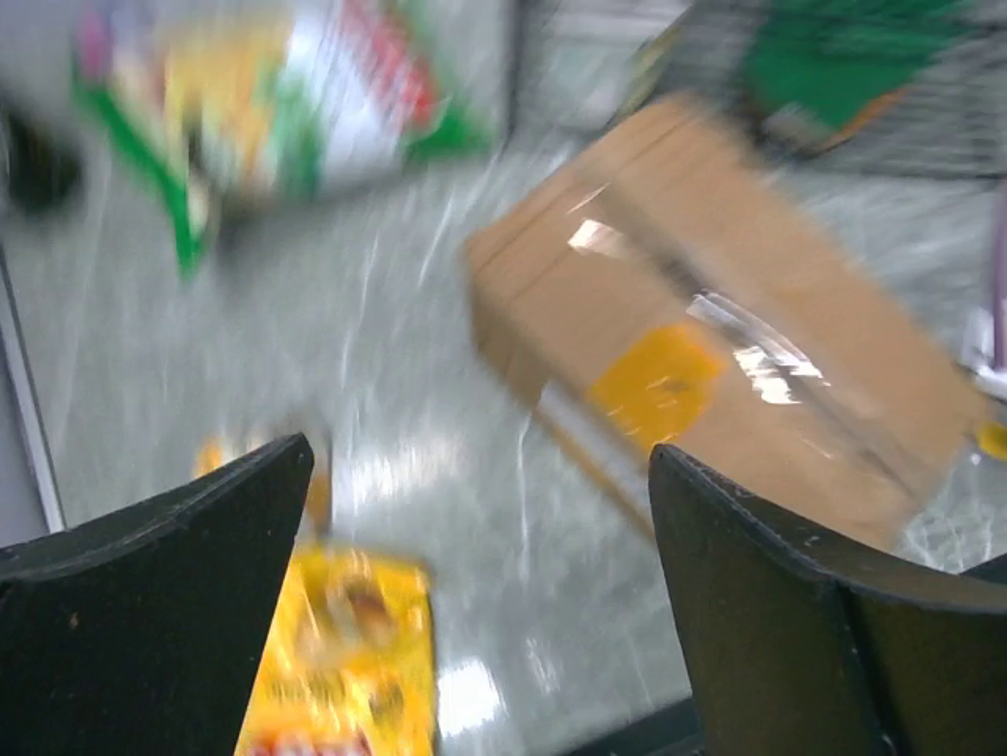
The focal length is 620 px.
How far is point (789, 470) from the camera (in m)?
0.296
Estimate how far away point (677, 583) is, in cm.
12.8
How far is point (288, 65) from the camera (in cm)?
43.1
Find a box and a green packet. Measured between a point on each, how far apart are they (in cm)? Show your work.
Box: at (658, 300), depth ≈ 31.4 cm
Green packet: at (254, 111), depth ≈ 41.5 cm
Offset across the image ≈ 28.6 cm
Depth offset = 41.5 − 31.4 = 10.1 cm
Distance = √(offset across the image² + depth offset²) = √(28.6² + 10.1²) = 30.3 cm
